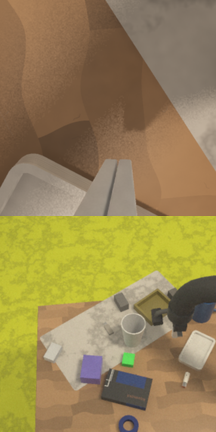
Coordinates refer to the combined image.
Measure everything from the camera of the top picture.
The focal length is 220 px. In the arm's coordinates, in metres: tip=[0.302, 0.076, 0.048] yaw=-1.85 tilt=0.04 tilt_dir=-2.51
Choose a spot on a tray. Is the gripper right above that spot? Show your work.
Tray: at (49, 209)
Where the gripper would land: (122, 137)
Gap right in the image ≈ -0.054 m
Gap up in the image ≈ -0.055 m
Image right, in the arm's axes = (cos(yaw), sin(yaw)) = (cos(-1.85), sin(-1.85)) = (-0.276, -0.961)
Image up, in the arm's axes = (-sin(yaw), cos(yaw)) = (0.961, -0.276)
Move = gap right · image right + gap up · image up = -0.054 · (-0.276, -0.961) + (-0.055) · (0.961, -0.276) = (-0.038, 0.067) m
Goal = tip + move = (0.302, 0.076) + (-0.038, 0.067) = (0.264, 0.143) m
Length of the move = √((-0.038)² + 0.067²) = 0.077 m
Lined up (within 0.02 m)? 0.077 ≥ 0.02, so no
